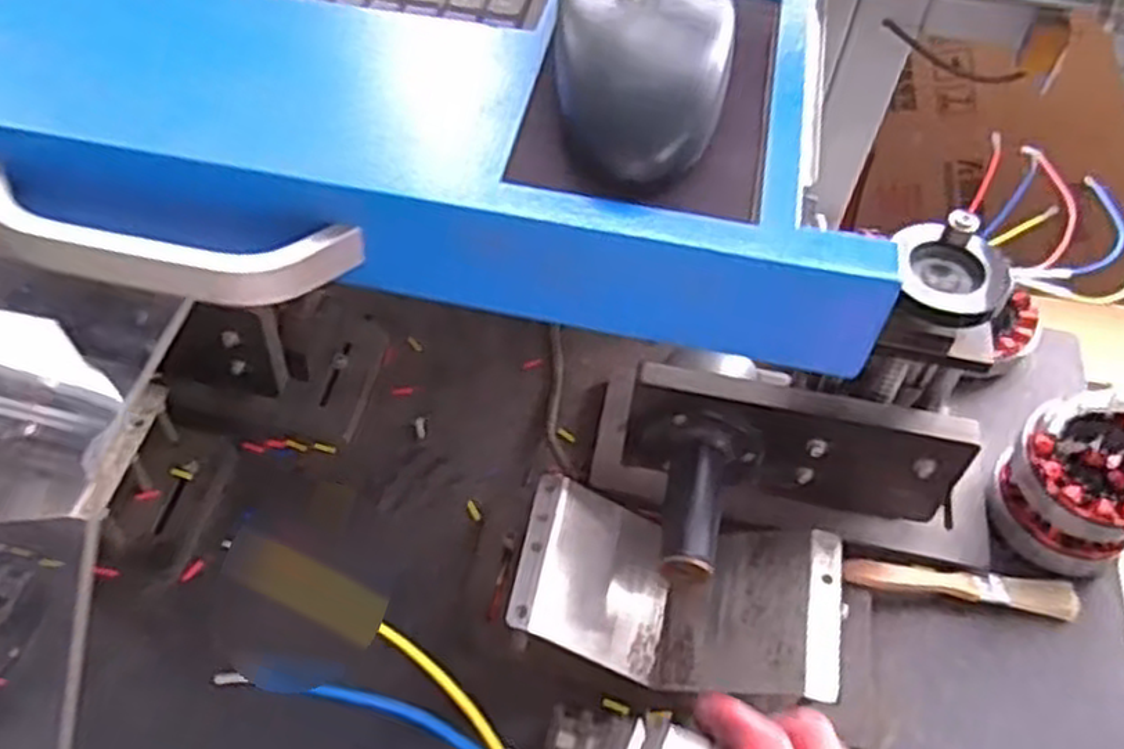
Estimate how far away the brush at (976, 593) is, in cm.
60.3
